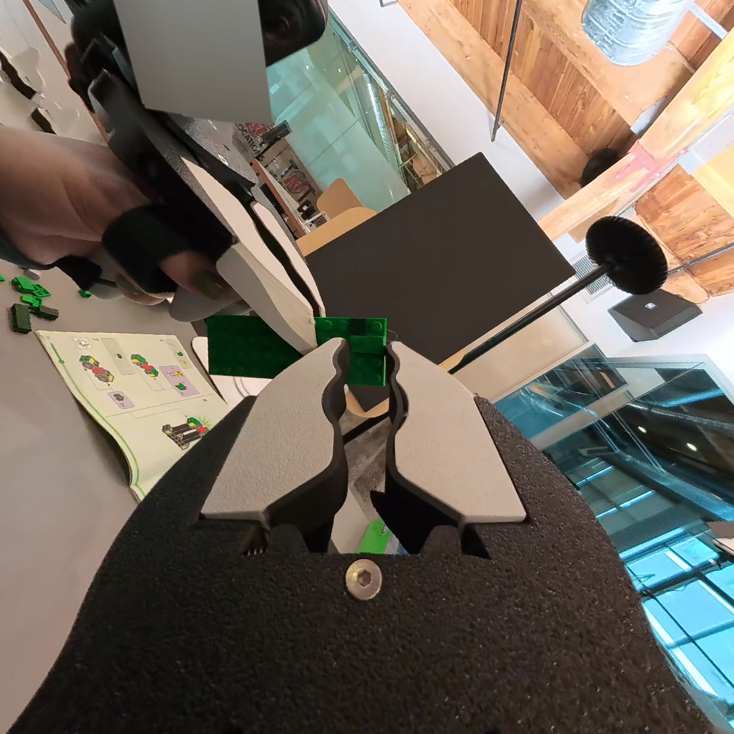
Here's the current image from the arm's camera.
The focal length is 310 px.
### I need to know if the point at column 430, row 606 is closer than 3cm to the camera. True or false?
False

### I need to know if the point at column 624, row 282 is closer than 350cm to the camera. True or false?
True

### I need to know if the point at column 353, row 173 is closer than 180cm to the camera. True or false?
False

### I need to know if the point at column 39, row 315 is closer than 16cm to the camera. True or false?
False

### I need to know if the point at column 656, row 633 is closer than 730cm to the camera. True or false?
True

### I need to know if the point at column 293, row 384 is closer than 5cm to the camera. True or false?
False

